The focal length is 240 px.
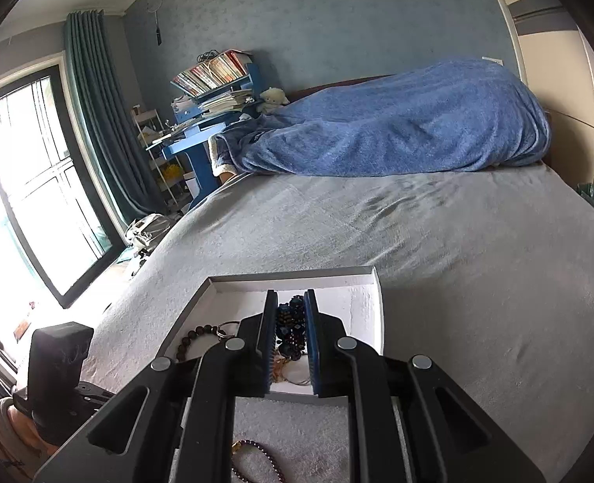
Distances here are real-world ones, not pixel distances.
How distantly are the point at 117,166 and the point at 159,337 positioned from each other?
1792 mm

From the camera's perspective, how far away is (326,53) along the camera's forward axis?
3.939 ft

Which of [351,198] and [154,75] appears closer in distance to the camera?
[351,198]

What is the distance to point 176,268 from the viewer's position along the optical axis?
20.80 inches

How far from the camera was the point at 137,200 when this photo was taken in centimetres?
165.3

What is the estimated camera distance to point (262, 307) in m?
0.366

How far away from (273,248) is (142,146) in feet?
6.402

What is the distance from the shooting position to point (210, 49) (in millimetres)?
1328

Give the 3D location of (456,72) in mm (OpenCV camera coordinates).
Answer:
(648, -670, 625)

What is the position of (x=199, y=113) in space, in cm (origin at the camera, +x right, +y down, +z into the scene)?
(-71.8, -95.3, 150.9)

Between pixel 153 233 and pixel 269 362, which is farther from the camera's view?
pixel 153 233

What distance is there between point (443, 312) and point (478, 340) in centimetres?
6.6

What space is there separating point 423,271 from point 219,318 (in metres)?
0.336

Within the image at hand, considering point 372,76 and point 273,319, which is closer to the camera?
point 273,319

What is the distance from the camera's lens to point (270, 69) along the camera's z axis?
135.3 centimetres

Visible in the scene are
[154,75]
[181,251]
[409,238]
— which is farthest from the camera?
[154,75]

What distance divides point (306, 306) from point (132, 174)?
6.938 ft

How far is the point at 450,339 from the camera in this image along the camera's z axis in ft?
0.752

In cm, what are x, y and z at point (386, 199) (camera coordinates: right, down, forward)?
(22.4, -10.5, 57.0)

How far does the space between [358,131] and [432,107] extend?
0.299 m

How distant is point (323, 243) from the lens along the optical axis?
472 millimetres

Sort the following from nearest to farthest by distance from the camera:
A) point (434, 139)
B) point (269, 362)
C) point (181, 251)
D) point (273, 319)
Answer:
point (269, 362), point (273, 319), point (181, 251), point (434, 139)

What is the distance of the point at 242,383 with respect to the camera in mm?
64
